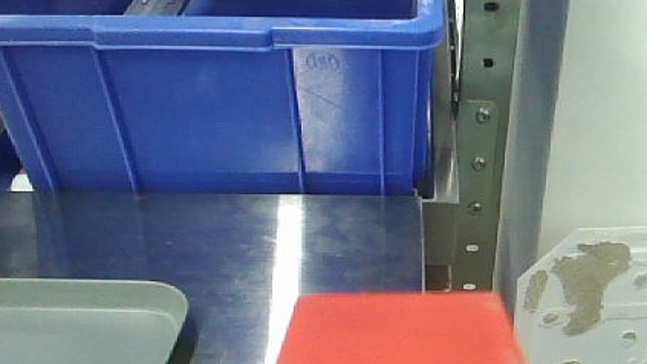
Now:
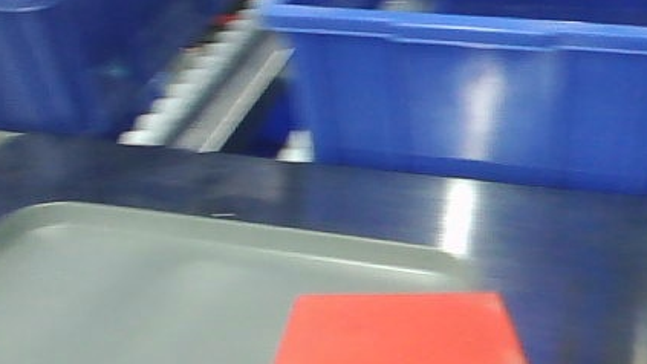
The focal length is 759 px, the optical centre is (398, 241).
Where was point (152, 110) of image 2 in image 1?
out of view
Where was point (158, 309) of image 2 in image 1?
out of view
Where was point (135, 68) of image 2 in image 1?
out of view
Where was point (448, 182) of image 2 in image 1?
[189, 198]
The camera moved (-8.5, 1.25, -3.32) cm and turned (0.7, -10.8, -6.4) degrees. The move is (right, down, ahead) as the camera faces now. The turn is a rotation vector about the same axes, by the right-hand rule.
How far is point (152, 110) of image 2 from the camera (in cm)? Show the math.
In image 1: out of view, so can't triangulate
Depth ~ 83.3 cm
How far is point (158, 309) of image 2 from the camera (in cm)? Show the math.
In image 1: out of view, so can't triangulate
Depth ~ 48.3 cm
